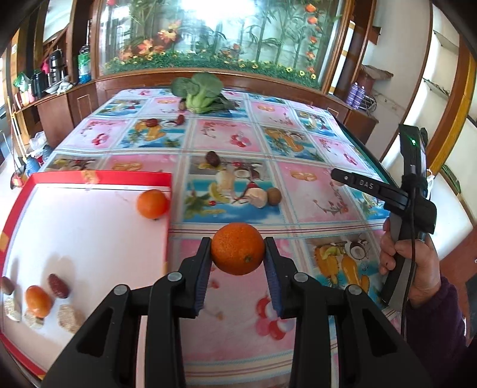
Does the orange at column 237, row 247 measure less than 7 centimetres from side to side?
Yes
distance camera the orange at column 237, row 247
10.0 centimetres
From this vantage point, how far off is the red-rimmed tray?
16.0 centimetres
